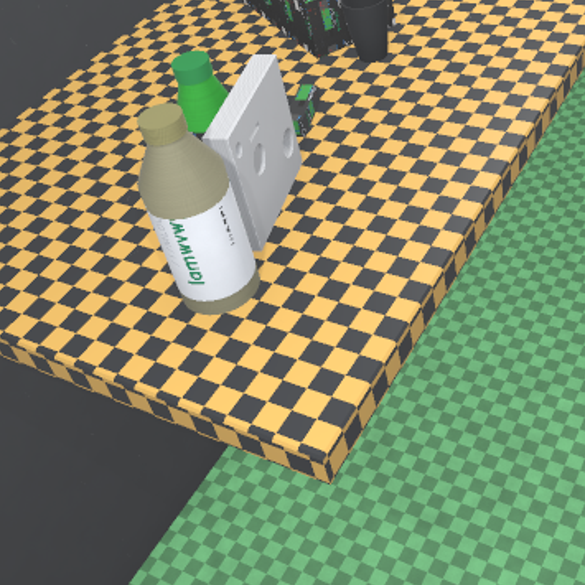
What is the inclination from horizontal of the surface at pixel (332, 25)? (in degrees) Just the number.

90

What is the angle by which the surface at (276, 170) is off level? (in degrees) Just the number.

90

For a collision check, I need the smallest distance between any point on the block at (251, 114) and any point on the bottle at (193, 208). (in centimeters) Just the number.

1

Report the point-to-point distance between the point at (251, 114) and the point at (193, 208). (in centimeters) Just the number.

11

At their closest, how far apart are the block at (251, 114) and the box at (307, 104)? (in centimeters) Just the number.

4

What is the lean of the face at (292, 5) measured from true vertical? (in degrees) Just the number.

1

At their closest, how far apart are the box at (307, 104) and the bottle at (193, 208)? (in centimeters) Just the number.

16

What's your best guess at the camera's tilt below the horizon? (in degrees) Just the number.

43

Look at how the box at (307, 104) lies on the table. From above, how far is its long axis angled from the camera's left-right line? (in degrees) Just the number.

75

